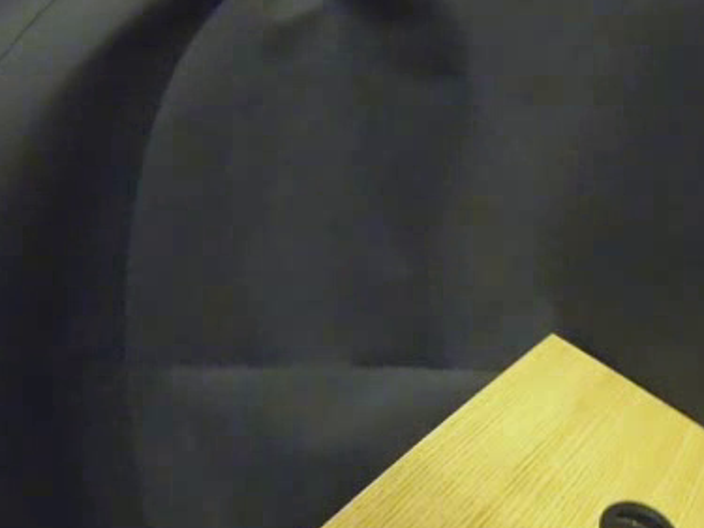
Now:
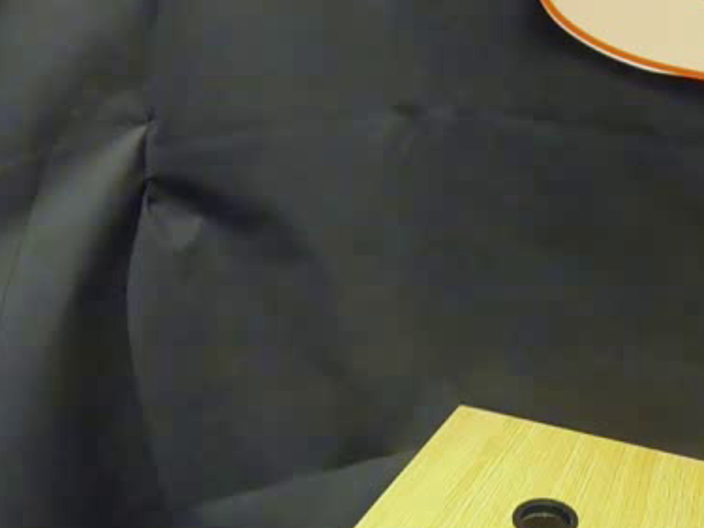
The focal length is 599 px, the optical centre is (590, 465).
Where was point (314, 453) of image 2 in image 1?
[340, 337]
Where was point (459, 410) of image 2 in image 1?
[550, 340]
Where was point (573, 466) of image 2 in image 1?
[680, 467]
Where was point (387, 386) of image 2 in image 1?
[479, 287]
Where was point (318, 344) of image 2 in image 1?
[413, 204]
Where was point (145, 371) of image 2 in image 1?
[161, 173]
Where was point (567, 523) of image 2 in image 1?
out of view
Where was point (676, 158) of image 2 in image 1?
out of view
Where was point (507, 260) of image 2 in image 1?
out of view
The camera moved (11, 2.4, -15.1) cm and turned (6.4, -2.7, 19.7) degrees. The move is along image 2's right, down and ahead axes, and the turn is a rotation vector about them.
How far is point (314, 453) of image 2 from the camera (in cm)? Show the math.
Same point in image 1: (340, 337)
Lens distortion: too large to triangulate
Depth by eye: about 59.3 cm
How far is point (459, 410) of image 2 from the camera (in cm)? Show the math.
Same point in image 1: (550, 340)
Lens distortion: too large to triangulate
Depth by eye: about 65.2 cm
